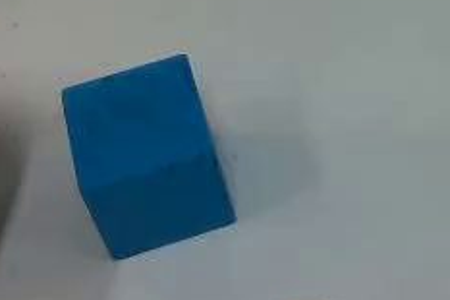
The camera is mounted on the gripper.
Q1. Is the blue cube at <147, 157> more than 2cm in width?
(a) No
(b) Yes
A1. (b)

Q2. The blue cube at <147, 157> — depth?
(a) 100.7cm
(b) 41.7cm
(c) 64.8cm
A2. (b)

